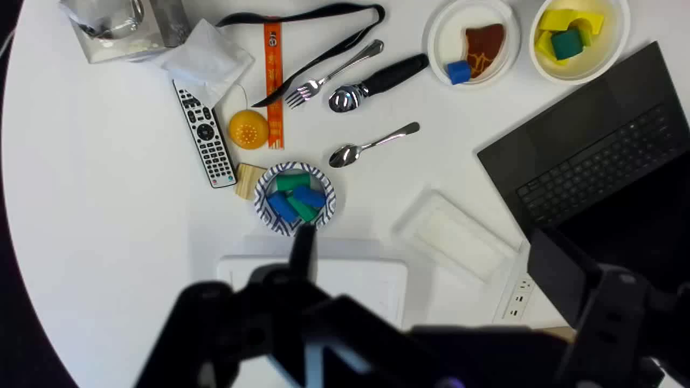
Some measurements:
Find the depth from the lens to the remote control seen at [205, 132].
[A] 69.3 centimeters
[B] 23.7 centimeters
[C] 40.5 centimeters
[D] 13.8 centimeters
[A] 69.3 centimeters
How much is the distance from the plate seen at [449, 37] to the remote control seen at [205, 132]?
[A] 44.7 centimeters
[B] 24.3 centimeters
[A] 44.7 centimeters
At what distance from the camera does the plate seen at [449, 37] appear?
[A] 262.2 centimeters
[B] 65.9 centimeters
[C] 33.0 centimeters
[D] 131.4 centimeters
[B] 65.9 centimeters
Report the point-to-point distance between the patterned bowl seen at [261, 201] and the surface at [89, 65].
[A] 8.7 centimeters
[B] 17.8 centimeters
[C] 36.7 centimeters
[C] 36.7 centimeters
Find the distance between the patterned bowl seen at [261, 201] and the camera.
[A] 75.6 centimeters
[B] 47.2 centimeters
[A] 75.6 centimeters
